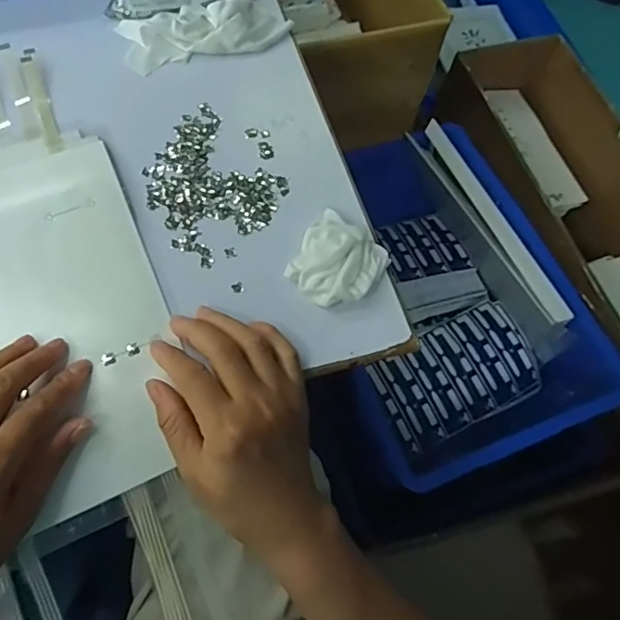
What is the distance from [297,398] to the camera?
0.358m

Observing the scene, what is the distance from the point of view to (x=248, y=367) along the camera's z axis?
13.47 inches

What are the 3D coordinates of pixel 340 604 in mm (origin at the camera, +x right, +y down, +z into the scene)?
(15, 170, 348)

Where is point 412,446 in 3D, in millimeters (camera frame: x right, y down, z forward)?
(137, 181, 793)

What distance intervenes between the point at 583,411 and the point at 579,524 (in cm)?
47.7

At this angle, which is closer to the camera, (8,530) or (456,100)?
(8,530)

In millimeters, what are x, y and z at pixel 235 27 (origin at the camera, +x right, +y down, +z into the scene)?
(-69, -263, 460)

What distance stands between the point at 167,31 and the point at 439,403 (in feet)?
1.999

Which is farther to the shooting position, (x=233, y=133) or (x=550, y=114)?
(x=550, y=114)

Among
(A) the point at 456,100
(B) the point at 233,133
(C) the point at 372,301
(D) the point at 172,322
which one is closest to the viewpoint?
(D) the point at 172,322

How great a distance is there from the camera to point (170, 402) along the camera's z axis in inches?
13.29

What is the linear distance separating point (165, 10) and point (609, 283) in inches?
35.05

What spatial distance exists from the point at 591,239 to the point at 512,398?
40.2 cm

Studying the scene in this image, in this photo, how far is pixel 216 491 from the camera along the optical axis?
32.9cm

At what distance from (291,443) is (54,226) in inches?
9.15

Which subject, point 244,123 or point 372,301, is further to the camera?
point 244,123

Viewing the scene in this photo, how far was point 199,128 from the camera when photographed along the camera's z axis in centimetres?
43.7

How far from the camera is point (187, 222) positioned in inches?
15.89

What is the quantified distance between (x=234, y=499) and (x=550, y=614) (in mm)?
954

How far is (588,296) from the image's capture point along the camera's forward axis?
0.842m

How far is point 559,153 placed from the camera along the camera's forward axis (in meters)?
1.067

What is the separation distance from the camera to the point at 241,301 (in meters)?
0.391

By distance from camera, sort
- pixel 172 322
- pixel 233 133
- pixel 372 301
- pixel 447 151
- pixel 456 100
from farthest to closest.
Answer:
1. pixel 456 100
2. pixel 447 151
3. pixel 233 133
4. pixel 372 301
5. pixel 172 322
